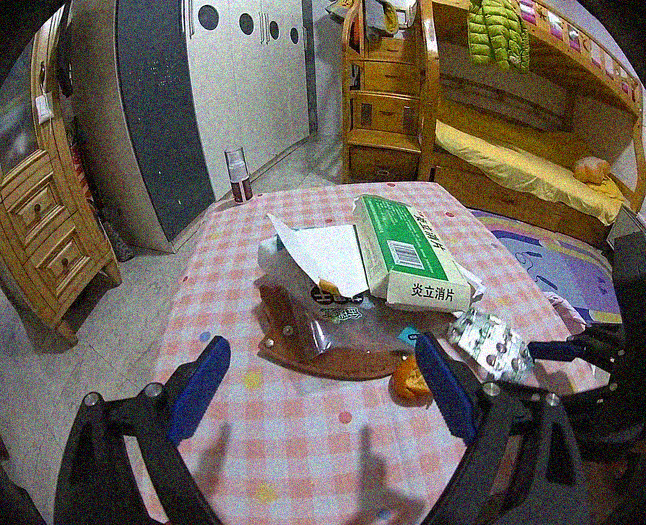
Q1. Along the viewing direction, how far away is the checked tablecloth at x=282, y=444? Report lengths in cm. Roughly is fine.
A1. 14 cm

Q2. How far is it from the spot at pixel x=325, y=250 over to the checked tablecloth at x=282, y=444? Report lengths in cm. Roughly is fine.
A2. 16 cm

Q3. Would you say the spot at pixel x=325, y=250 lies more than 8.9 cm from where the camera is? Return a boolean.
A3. true

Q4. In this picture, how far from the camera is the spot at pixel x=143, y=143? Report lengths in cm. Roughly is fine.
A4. 67 cm

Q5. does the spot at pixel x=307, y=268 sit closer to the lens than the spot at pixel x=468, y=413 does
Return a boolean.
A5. false

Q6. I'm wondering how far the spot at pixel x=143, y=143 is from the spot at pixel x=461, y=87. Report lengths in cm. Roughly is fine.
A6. 266 cm

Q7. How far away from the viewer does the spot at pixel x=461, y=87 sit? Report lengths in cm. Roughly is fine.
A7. 166 cm

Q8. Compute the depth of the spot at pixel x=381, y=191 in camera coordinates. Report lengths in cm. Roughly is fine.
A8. 41 cm

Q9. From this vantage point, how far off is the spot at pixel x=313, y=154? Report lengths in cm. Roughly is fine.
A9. 191 cm

